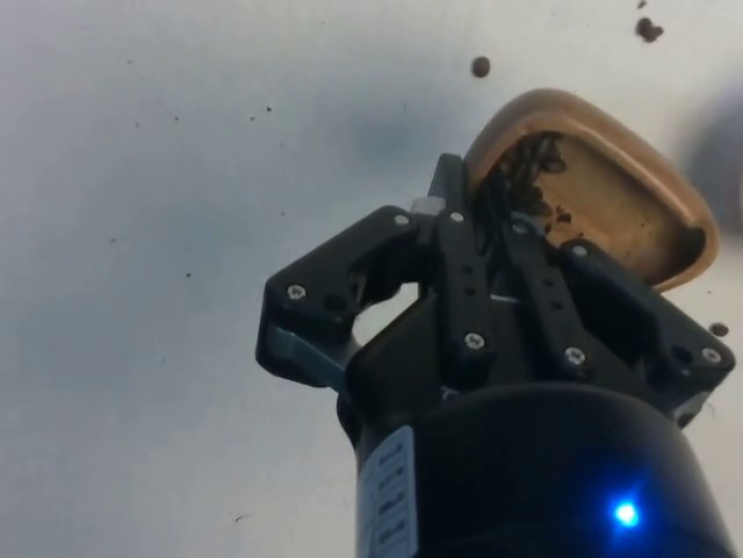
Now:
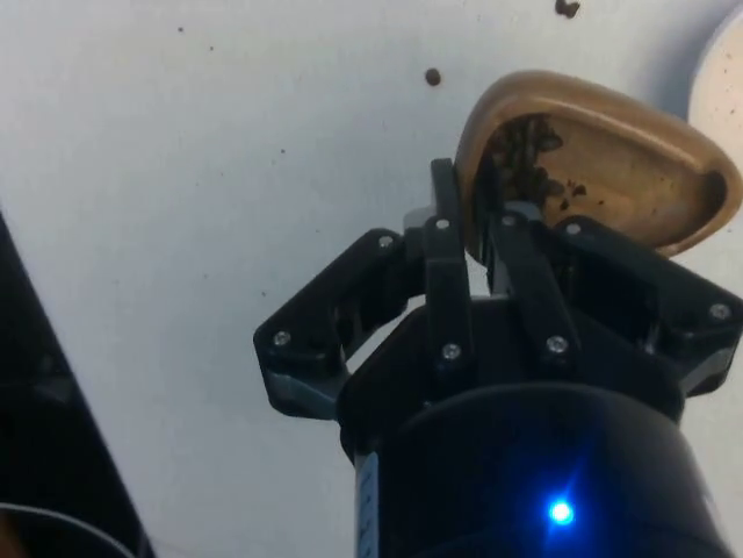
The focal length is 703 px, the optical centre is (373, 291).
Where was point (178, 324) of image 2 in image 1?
[61, 300]
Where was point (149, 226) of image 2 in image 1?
[55, 172]
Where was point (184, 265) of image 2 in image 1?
[91, 230]
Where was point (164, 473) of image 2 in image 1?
out of view
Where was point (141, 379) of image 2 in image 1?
out of view
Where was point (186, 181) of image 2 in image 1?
[126, 127]
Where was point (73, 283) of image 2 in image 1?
out of view
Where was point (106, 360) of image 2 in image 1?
out of view
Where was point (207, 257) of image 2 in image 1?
[127, 225]
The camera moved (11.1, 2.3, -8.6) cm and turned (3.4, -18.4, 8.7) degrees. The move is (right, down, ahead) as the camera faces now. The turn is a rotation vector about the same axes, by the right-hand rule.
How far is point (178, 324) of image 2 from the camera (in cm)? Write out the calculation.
Match in image 1: (61, 300)
Lens distortion: small
Corrected for the turn = (61, 300) rotated by (-3.4, 18.4, -8.7) degrees = (311, 367)
Shift in x = 311 - 178 = 133 px
Pixels from centre = 311 - 373 = -62 px
Depth = (focal length * move right - pixels from centre * move ahead) / shift = (703 * 11.1 - (-62) * (-8.6)) / 133 = (7803.3 - 533.2) / 133 = 7270.1 / 133 = 54.7 cm
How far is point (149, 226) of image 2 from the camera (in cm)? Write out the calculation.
Match in image 1: (55, 172)
Lens distortion: small
Corrected for the turn = (55, 172) rotated by (-3.4, 18.4, -8.7) degrees = (291, 252)
Shift in x = 291 - 149 = 142 px
Pixels from centre = 291 - 373 = -82 px
Depth = (focal length * move right - pixels from centre * move ahead) / shift = (703 * 11.1 - (-82) * (-8.6)) / 142 = (7803.3 - 705.2) / 142 = 7098.1 / 142 = 50.0 cm
